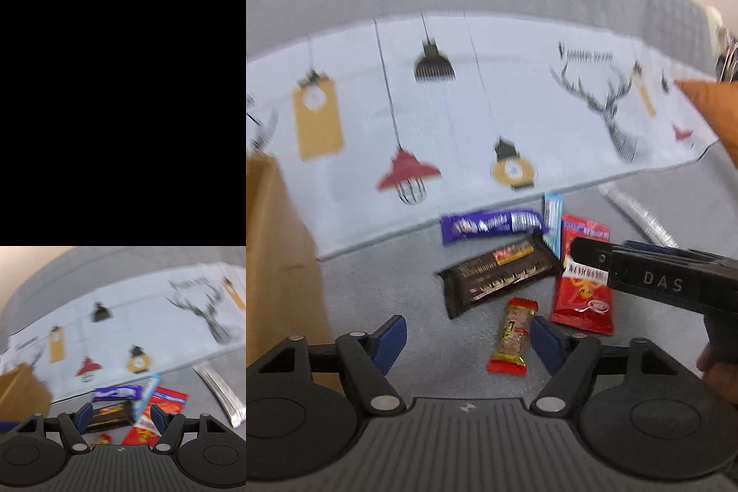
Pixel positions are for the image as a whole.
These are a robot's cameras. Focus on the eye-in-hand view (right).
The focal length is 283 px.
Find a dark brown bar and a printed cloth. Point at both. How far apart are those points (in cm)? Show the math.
Dark brown bar: pixel (496, 274), depth ~ 25.6 cm
Printed cloth: pixel (458, 125), depth ~ 33.7 cm
Gap in the image plane ~ 18.8 cm
Depth gap = 33.7 - 25.6 = 8.1 cm
Straight-line distance = sqrt(gap in the image plane**2 + depth gap**2) = sqrt(18.8**2 + 8.1**2) = 20.5 cm
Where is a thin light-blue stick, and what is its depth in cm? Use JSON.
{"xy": [552, 223], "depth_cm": 30.9}
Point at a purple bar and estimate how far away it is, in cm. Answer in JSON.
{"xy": [490, 224], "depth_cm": 28.9}
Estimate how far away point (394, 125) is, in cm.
31.3
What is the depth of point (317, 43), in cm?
25.8
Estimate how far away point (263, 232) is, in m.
0.143
